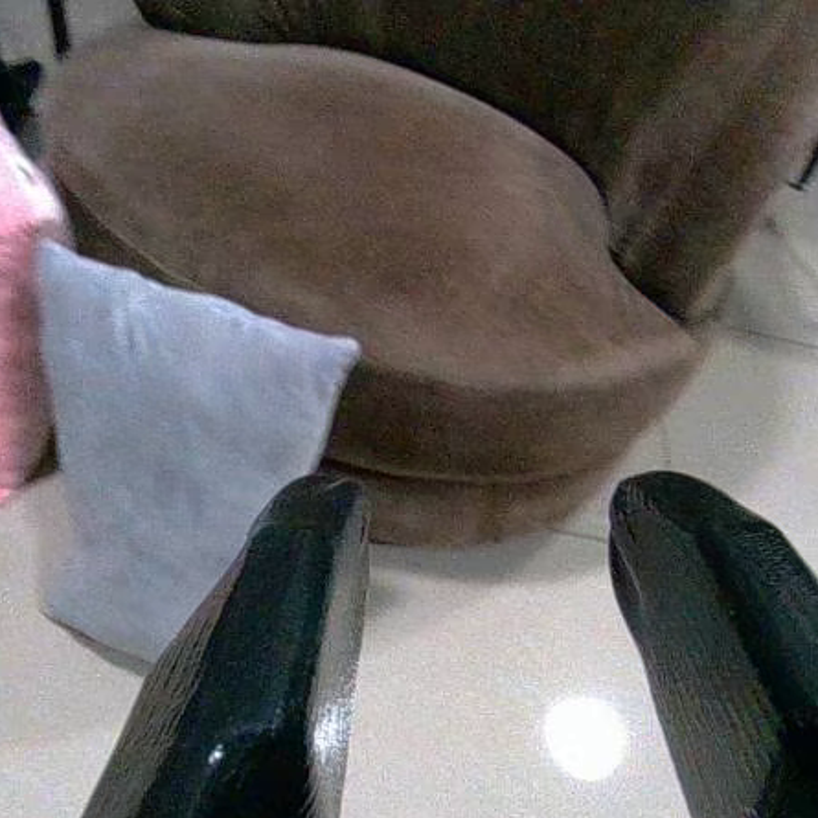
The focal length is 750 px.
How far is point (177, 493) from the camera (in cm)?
62.5
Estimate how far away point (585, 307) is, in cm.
72.9
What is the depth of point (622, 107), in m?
0.850
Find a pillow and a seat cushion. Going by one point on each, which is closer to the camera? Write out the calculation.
Pillow: pixel (192, 403), depth ≈ 59.7 cm
Seat cushion: pixel (328, 188), depth ≈ 72.4 cm
Depths: 59.7 < 72.4
Closer to the camera: pillow
